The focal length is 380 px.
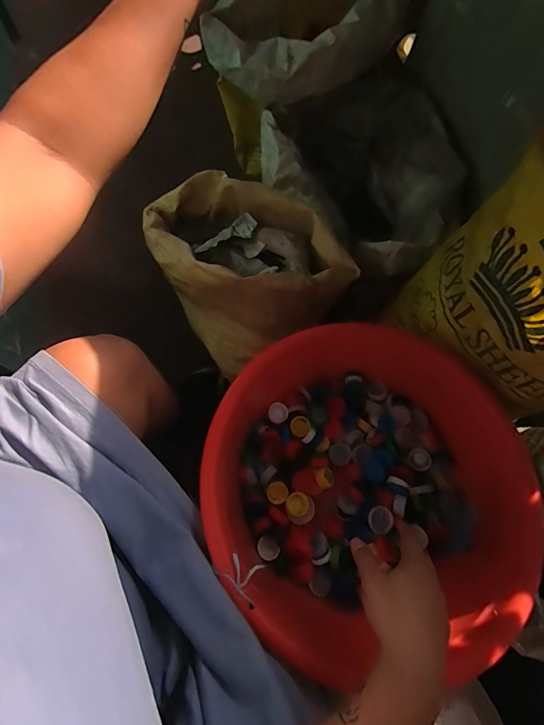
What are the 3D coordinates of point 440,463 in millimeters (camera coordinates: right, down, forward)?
(243, 143, 587)

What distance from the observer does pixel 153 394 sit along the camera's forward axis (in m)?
0.496

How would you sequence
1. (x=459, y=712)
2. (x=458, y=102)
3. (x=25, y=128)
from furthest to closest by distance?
(x=458, y=102)
(x=459, y=712)
(x=25, y=128)

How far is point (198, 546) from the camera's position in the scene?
43.2 cm

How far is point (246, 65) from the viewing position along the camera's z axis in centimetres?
70.8

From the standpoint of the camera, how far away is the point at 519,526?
48.3cm

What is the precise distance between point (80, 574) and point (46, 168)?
28.1 cm

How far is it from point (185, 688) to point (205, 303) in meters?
0.534

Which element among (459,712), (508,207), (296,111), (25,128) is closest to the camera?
(25,128)

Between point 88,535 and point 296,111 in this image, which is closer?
point 88,535

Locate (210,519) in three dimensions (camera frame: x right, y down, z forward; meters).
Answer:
(-0.070, 0.172, 0.445)

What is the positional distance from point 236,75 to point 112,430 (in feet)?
2.387

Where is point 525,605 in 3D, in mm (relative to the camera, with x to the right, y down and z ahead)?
(262, 249, 438)

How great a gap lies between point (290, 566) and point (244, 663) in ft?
0.525

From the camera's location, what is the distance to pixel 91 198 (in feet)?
0.948

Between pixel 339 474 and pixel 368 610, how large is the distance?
229 millimetres

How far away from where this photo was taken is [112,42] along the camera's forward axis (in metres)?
0.262

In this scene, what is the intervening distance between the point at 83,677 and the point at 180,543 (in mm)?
197

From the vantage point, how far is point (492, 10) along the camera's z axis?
558 millimetres

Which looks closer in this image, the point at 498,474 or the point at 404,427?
the point at 498,474

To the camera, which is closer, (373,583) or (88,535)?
(88,535)

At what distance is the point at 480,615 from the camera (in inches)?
17.93

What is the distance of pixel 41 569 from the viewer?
234mm
